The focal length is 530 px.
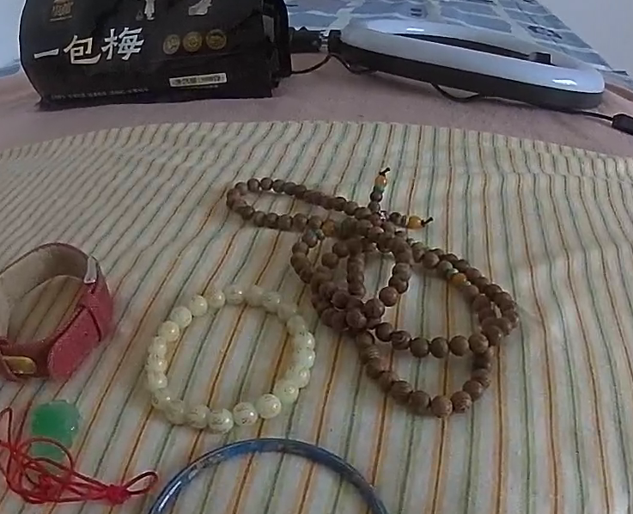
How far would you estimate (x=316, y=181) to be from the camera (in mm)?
274

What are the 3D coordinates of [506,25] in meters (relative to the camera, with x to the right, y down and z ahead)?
(0.337, -0.447, 0.868)

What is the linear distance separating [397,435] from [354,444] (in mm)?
14

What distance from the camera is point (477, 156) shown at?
0.305 m

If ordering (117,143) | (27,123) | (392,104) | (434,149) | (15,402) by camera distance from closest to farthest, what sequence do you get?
(15,402)
(434,149)
(117,143)
(392,104)
(27,123)

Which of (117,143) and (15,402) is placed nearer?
(15,402)

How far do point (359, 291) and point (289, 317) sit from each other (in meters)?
0.028

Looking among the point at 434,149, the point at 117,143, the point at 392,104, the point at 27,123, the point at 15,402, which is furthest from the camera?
the point at 27,123

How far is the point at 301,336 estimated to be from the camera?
0.177m

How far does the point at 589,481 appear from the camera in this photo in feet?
0.442

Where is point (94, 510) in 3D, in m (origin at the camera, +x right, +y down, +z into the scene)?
(-0.065, 0.070, 0.130)

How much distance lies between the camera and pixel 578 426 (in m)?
0.151

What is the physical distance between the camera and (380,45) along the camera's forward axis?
1.373ft

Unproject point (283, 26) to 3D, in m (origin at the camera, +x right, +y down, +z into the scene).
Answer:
(-0.026, -0.197, 0.414)

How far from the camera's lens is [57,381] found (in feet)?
0.562

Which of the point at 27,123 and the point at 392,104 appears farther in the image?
the point at 27,123

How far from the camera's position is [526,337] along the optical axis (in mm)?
181

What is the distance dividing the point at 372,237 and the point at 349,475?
0.102 meters

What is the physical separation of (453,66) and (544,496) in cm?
33.7

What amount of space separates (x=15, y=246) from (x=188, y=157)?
11.1 cm

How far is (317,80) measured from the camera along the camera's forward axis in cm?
44.0

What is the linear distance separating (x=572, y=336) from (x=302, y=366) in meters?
0.103

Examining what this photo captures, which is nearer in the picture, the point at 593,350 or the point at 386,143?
the point at 593,350
